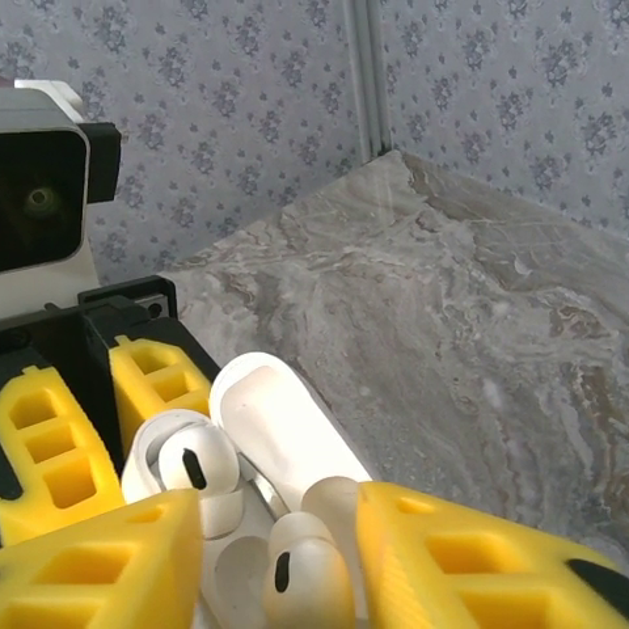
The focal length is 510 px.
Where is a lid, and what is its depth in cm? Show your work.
Pixel: (278, 426)
Opposite edges: (226, 365), (324, 477)
Size in the image = √((324 − 226)² + (477 − 365)²) = 149 px
True size ≈ 3.1 cm
Depth = focal length × true size ÷ size in the image = 510 × 3.1 ÷ 149 = 10.6 cm
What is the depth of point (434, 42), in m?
0.681
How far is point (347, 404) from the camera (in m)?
0.487
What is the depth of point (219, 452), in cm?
9.9
